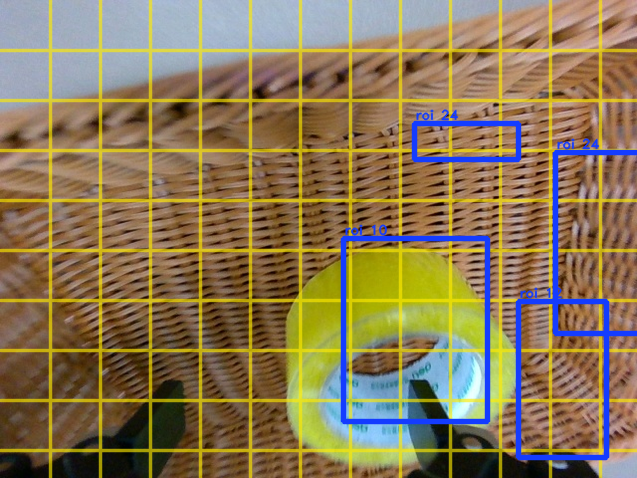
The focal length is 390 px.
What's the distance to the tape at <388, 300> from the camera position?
16.5 centimeters
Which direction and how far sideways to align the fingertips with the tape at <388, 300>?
3.9 centimeters to the right
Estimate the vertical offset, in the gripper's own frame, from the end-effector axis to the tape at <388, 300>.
3.8 centimeters up
